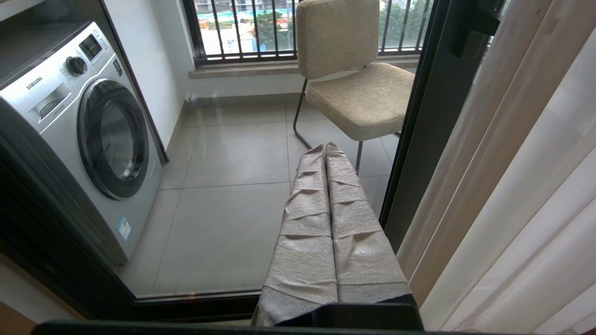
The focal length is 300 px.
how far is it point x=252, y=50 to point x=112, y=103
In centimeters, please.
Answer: approx 88.1 centimeters
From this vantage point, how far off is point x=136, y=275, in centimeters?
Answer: 111.2 centimeters or so.
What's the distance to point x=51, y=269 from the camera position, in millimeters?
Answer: Looks like 803 millimeters.
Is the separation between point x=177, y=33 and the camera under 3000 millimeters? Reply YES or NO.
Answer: YES
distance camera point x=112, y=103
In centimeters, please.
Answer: About 102.7 centimeters.
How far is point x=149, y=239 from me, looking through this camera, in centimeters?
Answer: Depth: 121.4 centimeters.
